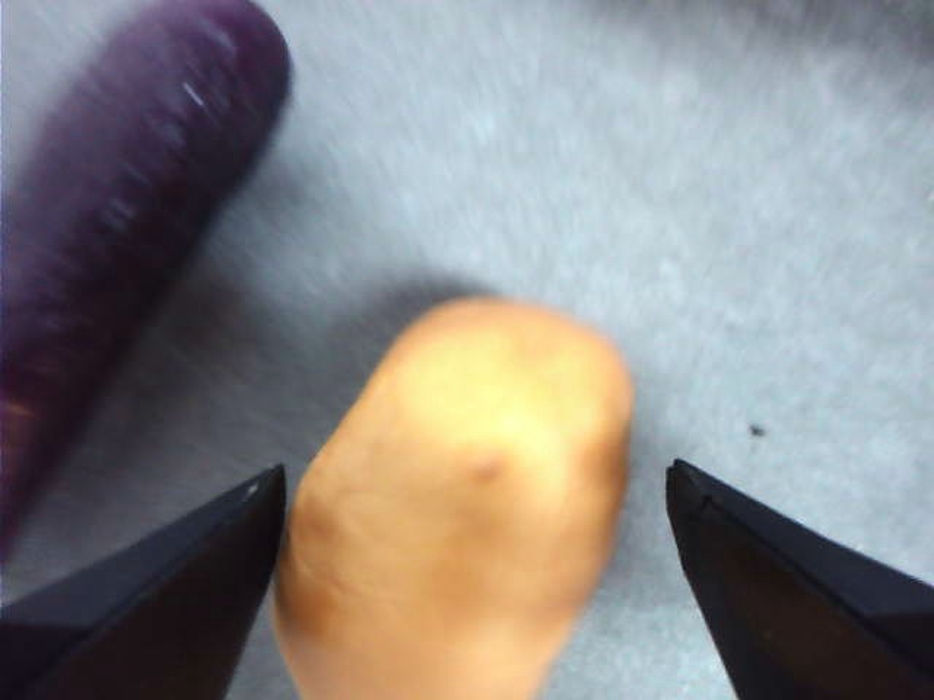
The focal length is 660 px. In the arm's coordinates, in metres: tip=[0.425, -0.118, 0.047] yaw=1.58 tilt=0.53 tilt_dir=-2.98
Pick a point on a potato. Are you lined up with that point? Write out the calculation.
Potato: pixel (460, 483)
Spot straight below the gripper: (477, 485)
Gap right in the image ≈ 0.000 m
Gap up in the image ≈ 0.001 m
Image right, in the arm's axes = (cos(yaw), sin(yaw)) = (cos(1.58), sin(1.58)) = (-0.009, 1.000)
Image up, in the arm's axes = (-sin(yaw), cos(yaw)) = (-1.000, -0.009)
Move = gap right × image right + gap up × image up = 0.000 × (-0.009, 1.000) + 0.001 × (-1.000, -0.009) = (-0.001, 0.000) m
New position = tip + move = (0.425, -0.118) + (-0.001, 0.000) = (0.424, -0.118) m
Length of the move = √((-0.001)² + 0.000²) = 0.001 m
Lined up (within 0.02 m)? 0.001 < 0.02, so yes
